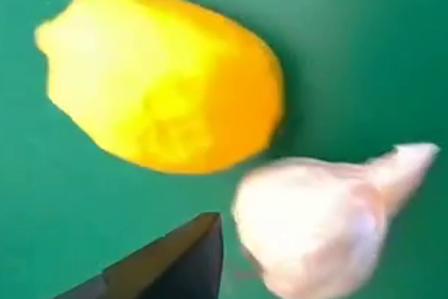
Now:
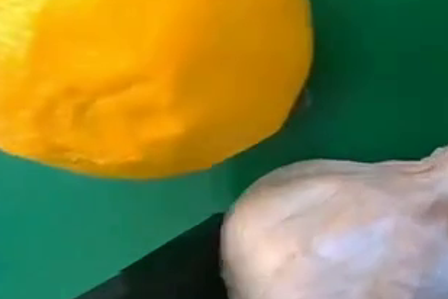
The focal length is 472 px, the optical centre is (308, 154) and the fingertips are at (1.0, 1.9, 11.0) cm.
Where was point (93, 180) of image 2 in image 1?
[161, 175]
